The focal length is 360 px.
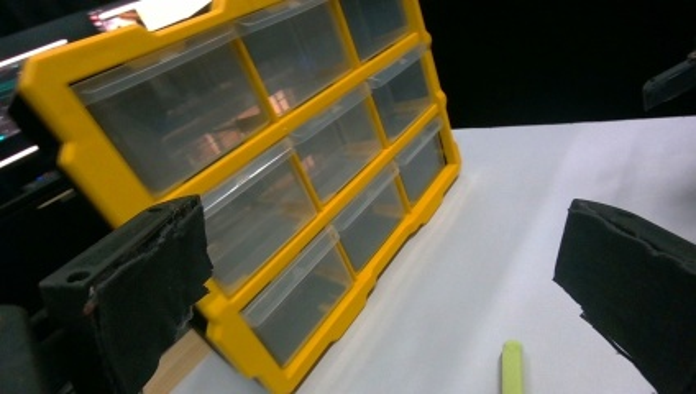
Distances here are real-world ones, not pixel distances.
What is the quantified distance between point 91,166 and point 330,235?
200mm

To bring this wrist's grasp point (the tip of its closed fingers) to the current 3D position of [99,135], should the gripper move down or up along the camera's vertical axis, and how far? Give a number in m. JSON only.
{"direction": "up", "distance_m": 0.044}

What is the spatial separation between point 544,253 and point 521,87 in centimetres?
54.5

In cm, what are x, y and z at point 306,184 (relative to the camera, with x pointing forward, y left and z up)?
(33.1, 3.9, 1.2)

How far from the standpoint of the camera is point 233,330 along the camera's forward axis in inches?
10.84

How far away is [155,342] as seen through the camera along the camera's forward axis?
7.0 centimetres

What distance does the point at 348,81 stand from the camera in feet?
1.16

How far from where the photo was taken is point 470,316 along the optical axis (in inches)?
12.98

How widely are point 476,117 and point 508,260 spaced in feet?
1.91

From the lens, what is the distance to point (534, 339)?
29.0 centimetres

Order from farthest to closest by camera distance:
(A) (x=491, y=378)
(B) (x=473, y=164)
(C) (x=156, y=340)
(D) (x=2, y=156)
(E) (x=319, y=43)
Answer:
(D) (x=2, y=156) > (B) (x=473, y=164) > (E) (x=319, y=43) > (A) (x=491, y=378) > (C) (x=156, y=340)

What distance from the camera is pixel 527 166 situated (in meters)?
0.49

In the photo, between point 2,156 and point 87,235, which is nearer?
point 2,156

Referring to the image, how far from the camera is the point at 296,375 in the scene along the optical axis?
323 millimetres

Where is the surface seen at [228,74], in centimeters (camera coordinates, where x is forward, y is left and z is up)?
(27.1, 9.1, 9.3)

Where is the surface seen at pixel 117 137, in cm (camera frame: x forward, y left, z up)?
(22.0, 14.3, 3.7)

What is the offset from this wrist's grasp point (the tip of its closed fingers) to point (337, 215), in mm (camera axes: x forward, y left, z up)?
(242, 20, -11)

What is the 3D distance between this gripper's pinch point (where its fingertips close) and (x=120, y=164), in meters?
0.18

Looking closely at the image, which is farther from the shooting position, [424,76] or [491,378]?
[424,76]

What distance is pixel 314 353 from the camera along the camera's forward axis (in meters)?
0.34

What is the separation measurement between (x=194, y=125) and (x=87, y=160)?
71 mm

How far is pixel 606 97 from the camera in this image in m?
0.69

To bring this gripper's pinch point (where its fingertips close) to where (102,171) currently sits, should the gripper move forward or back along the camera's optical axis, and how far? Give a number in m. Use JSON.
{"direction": "forward", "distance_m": 0.095}

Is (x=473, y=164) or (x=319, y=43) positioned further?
(x=473, y=164)

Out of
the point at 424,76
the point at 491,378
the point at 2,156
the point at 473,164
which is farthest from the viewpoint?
the point at 2,156

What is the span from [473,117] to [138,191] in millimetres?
806

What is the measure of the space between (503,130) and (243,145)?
46.9 cm
